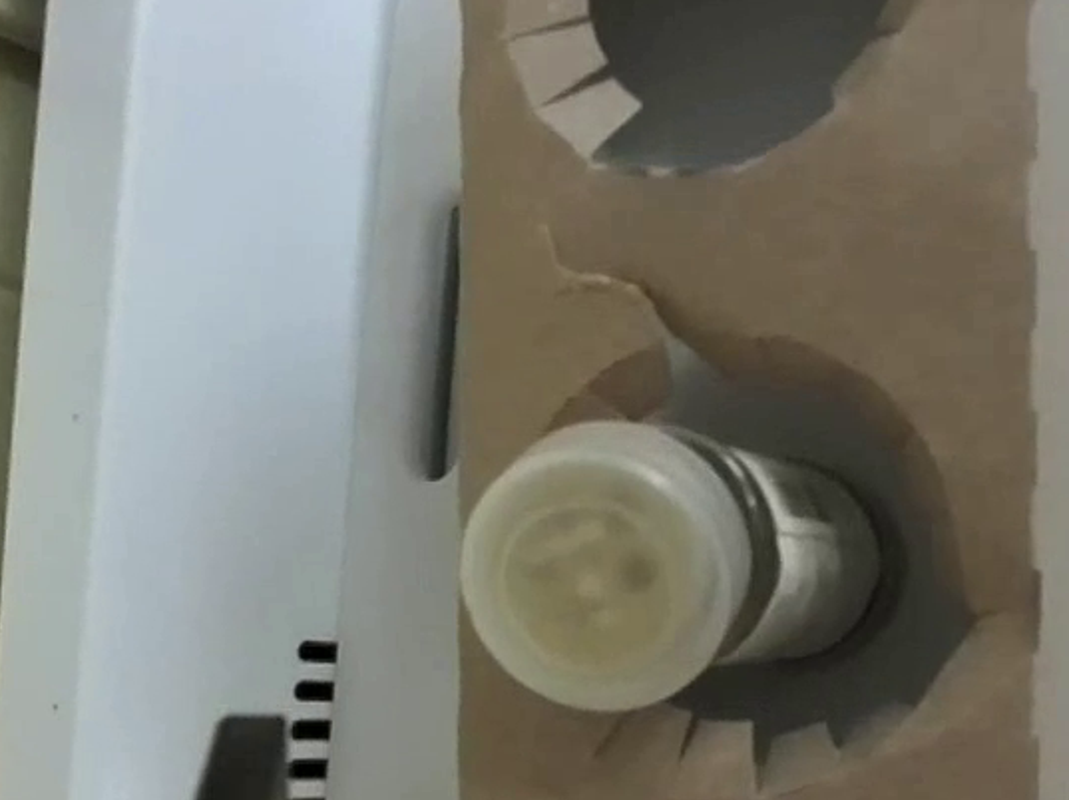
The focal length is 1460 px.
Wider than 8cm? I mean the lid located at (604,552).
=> nope
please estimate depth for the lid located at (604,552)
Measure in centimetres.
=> 23.2
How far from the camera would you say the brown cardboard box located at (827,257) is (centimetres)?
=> 24.9
